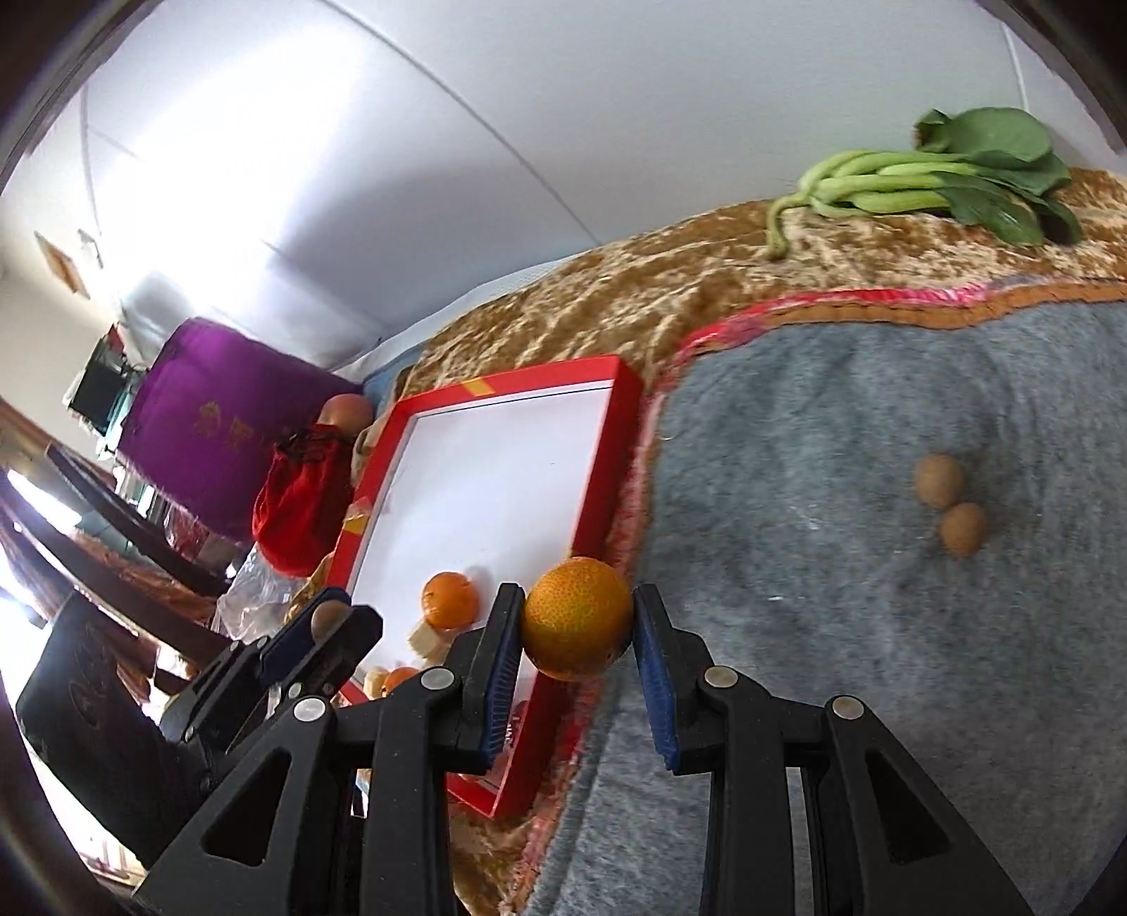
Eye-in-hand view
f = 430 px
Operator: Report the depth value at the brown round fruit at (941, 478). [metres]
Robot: 0.120 metres.
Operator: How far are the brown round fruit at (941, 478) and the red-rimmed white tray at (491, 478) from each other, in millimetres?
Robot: 265 millimetres
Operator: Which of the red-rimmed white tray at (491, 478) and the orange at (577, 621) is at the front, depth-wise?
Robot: the orange
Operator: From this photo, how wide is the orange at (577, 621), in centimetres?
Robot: The orange at (577, 621): about 2.7 centimetres.
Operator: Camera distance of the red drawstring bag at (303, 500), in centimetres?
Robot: Around 37.5 centimetres.
